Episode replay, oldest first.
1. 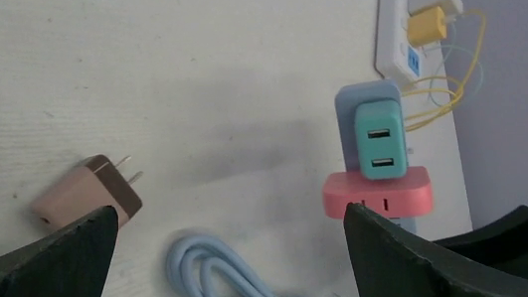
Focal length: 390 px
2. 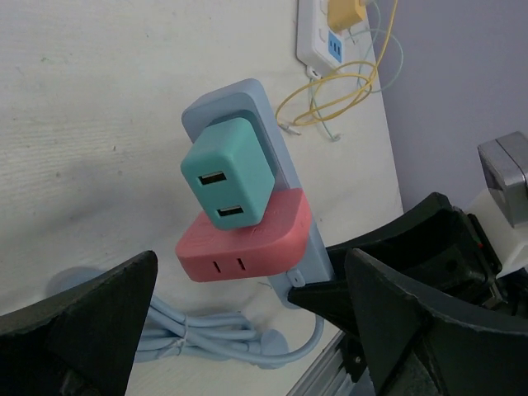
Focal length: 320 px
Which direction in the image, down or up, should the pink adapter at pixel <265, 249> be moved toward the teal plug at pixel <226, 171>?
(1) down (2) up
2

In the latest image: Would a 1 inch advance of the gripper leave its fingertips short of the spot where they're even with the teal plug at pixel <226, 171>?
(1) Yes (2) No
2

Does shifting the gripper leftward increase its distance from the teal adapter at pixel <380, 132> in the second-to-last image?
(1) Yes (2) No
1

